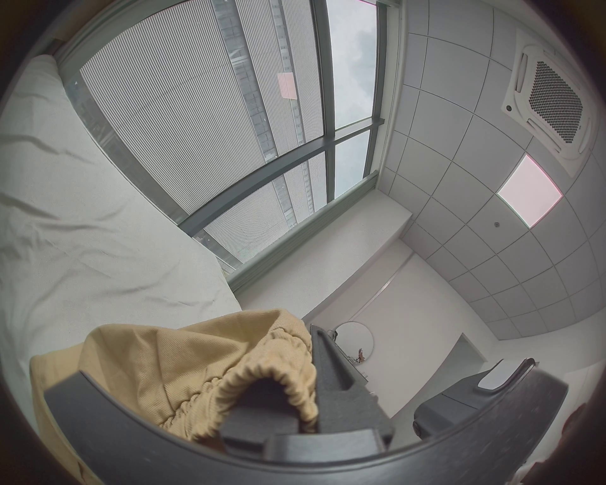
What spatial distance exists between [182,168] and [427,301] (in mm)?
3694

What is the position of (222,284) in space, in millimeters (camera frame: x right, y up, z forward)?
(-614, -325, 1165)

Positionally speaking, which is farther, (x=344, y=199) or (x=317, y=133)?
(x=344, y=199)

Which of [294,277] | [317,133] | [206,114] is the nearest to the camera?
[206,114]

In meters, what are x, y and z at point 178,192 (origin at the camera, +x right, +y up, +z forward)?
(-0.924, 0.377, 1.007)

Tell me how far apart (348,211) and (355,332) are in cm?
192.0

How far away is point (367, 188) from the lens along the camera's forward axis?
2.502 metres

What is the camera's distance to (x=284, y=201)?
1734 millimetres

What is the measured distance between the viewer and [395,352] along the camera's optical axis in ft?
6.759

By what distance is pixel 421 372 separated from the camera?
1810 millimetres

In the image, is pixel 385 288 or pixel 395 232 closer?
pixel 395 232

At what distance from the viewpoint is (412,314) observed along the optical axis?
7.524ft

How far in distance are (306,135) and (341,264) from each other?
157.0cm

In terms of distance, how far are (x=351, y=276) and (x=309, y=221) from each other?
892mm

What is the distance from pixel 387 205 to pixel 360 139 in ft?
3.764

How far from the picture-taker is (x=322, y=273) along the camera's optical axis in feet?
6.793

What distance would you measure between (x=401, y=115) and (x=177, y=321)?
2660 mm

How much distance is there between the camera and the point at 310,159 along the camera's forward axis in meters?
1.601

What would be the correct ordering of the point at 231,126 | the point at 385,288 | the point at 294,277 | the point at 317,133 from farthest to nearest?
1. the point at 385,288
2. the point at 294,277
3. the point at 317,133
4. the point at 231,126

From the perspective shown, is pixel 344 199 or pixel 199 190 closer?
pixel 199 190

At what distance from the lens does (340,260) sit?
6.975 ft

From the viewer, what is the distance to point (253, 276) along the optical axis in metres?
1.972

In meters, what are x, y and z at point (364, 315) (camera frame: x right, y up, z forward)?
(1.001, -1.183, 2.420)
